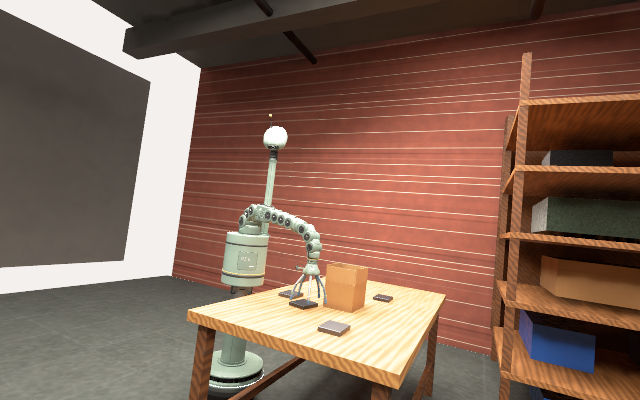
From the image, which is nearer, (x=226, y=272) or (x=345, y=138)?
(x=226, y=272)

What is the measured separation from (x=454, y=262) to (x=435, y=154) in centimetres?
137.3

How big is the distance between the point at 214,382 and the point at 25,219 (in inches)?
218.03

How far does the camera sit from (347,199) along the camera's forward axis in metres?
4.627

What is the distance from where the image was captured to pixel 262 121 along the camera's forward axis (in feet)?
17.894

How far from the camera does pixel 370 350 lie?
1276mm

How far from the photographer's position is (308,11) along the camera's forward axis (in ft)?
11.436

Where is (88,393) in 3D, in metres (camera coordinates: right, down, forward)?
(-1.518, 1.269, 2.123)

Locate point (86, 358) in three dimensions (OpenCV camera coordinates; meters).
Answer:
(-1.861, 1.263, 2.580)

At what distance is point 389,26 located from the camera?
170.20 inches

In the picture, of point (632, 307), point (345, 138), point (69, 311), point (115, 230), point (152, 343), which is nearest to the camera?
point (632, 307)

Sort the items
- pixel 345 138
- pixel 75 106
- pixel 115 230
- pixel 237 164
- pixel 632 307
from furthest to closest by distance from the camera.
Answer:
pixel 115 230, pixel 75 106, pixel 237 164, pixel 345 138, pixel 632 307

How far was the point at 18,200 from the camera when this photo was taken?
5333mm

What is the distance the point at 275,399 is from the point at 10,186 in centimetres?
576.4

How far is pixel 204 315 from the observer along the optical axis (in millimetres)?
1484

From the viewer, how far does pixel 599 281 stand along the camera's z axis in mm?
2510

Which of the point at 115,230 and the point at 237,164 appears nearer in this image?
the point at 237,164

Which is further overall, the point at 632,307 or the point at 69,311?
the point at 69,311

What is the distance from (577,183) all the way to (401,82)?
2559 mm

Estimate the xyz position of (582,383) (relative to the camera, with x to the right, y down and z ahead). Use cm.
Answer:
(183.2, 128.1, 225.9)

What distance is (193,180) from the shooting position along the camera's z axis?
6.004 m

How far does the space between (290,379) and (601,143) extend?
11.703 feet

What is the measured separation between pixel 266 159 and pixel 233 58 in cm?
197.1
